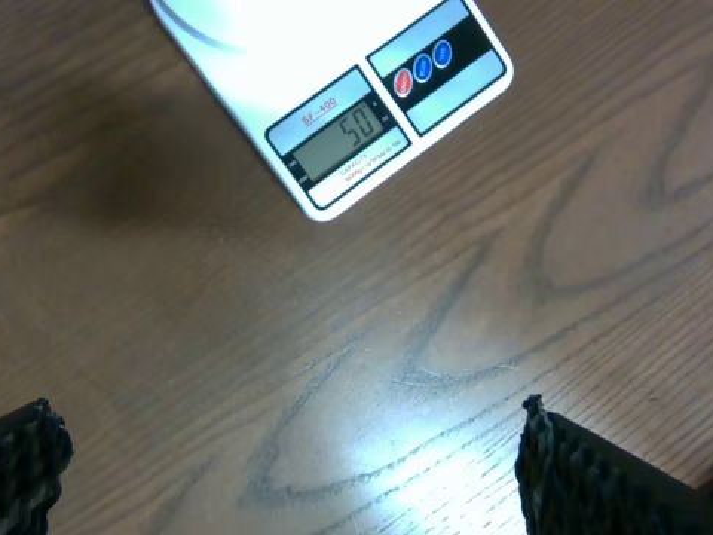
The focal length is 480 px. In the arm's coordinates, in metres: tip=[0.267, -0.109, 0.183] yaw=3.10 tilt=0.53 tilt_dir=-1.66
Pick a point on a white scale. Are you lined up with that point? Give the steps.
White scale: at (348, 79)
Spot straight below the gripper: (283, 350)
Offset right in the picture: about 0.034 m
Offset up in the picture: about 0.154 m
Picture right, in the arm's axes = (cos(yaw), sin(yaw)) = (cos(3.10), sin(3.10)) = (-0.999, 0.042)
Picture up, in the arm's axes = (-sin(yaw), cos(yaw)) = (-0.042, -0.999)
Move = offset right * picture right + offset up * picture up = 0.034 * (-0.999, 0.042) + 0.154 * (-0.042, -0.999) = (-0.040, -0.152) m
Target = tip + move = (0.267, -0.109) + (-0.040, -0.152) = (0.227, -0.261) m
Length of the move = sqrt((-0.040)^2 + (-0.152)^2) = 0.157 m
Lined up (within 0.02 m)? 0.157 >= 0.02, so no
